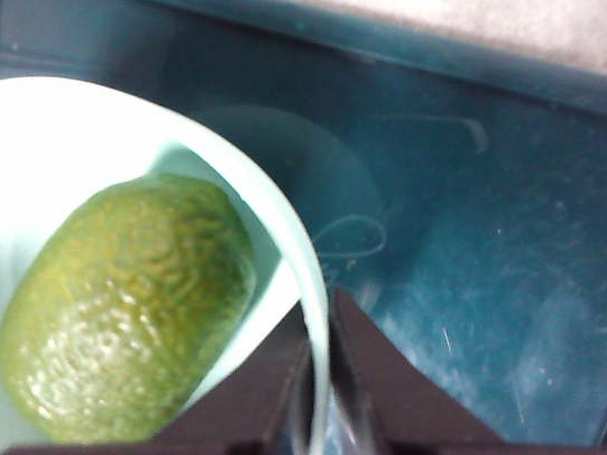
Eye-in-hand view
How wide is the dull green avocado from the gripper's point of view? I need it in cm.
4.8 cm

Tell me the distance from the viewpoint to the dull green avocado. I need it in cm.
10.9 cm

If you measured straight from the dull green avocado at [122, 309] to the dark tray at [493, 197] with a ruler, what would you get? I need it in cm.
10.0 cm

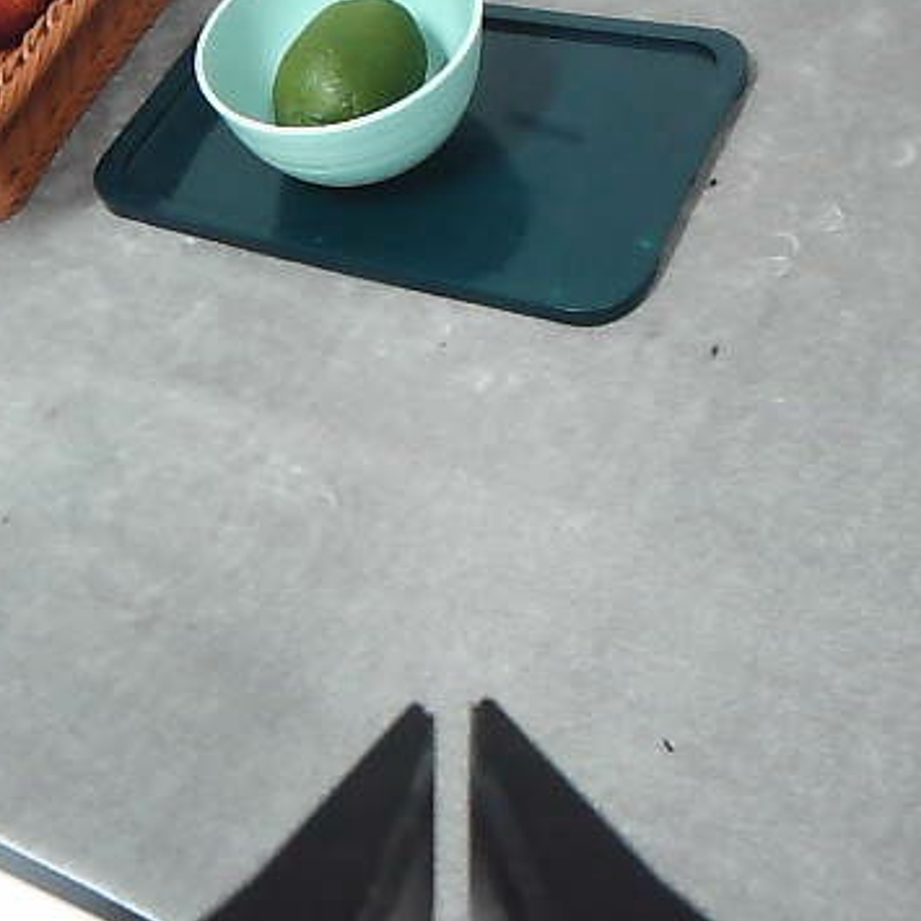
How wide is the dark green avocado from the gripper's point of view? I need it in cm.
6.2 cm

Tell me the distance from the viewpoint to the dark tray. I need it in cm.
48.7 cm

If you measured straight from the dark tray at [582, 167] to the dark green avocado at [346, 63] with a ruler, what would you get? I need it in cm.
10.5 cm

